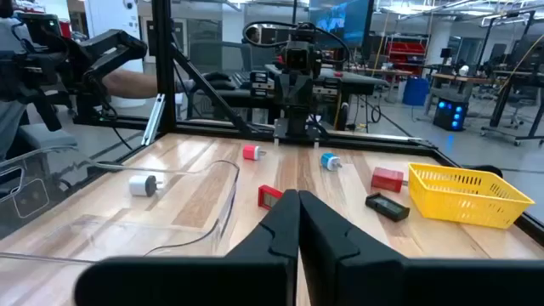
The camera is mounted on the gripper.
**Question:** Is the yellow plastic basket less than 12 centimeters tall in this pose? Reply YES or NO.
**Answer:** YES

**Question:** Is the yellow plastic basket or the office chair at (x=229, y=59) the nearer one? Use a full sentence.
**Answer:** Of the yellow plastic basket and the office chair at (x=229, y=59), the camera is closer to the yellow plastic basket.

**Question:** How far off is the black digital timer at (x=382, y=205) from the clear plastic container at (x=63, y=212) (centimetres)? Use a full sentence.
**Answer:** The estimated distance from the black digital timer at (x=382, y=205) to the clear plastic container at (x=63, y=212) is 49.3 centimeters.

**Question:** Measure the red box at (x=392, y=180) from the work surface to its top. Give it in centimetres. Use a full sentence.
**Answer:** As it sits, the red box at (x=392, y=180) is 2.5 centimeters tall.

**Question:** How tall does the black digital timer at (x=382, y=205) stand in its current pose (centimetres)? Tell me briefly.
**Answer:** The black digital timer at (x=382, y=205) stands 1.6 centimeters high.

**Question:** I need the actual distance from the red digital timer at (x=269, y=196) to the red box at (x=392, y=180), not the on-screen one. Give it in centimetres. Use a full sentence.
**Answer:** The red digital timer at (x=269, y=196) and the red box at (x=392, y=180) are 25.4 centimeters apart.

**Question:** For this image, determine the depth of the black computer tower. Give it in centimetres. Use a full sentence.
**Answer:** The estimated depth of the black computer tower from the camera is 451.6 centimeters.

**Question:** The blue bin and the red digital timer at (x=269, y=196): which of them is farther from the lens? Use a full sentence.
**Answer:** For the blue bin versus the red digital timer at (x=269, y=196), the deeper object is the blue bin.

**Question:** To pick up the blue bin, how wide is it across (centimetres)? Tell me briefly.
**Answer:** Width-wise, the blue bin comes in at 39.5 centimeters.

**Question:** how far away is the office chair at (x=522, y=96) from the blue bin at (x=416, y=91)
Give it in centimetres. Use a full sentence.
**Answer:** In the real scene, the blue bin at (x=416, y=91) and the office chair at (x=522, y=96) are separated by 152.2 centimeters, point to point.

